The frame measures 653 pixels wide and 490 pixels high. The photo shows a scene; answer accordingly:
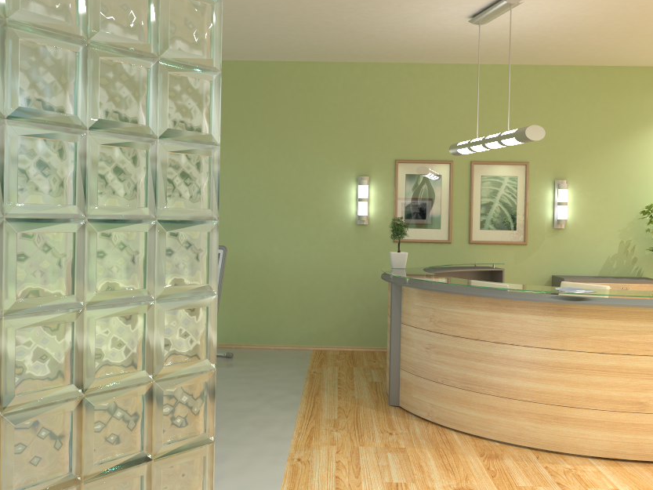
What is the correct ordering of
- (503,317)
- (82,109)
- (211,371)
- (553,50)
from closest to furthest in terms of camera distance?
(82,109)
(211,371)
(503,317)
(553,50)

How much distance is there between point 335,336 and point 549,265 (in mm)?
2715

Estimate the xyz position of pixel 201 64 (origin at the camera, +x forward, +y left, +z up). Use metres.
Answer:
(1.80, 0.33, 0.47)

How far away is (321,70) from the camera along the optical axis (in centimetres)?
837

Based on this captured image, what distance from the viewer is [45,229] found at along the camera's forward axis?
4.87 feet

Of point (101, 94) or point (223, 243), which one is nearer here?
point (101, 94)

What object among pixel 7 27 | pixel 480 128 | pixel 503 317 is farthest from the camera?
pixel 480 128

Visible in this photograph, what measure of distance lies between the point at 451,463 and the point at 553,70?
544 cm

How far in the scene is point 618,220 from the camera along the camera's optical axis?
27.4 ft

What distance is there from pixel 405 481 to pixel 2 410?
3.30 meters

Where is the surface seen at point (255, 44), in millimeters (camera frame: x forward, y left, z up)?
(7578, 775, 2204)

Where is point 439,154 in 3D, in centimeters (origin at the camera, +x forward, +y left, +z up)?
(837, -136, 110)

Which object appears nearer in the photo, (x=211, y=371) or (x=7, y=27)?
(x=7, y=27)

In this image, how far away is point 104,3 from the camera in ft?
5.20

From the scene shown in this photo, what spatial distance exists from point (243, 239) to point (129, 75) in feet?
22.5

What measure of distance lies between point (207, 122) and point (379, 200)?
665 cm

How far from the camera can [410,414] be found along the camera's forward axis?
5.79 meters

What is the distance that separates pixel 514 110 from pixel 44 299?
7.62 metres

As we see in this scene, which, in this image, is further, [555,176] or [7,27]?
[555,176]

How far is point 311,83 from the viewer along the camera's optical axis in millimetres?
8375

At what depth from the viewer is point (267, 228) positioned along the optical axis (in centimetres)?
846

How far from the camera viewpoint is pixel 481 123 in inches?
329

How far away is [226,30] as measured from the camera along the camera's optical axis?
7051 millimetres
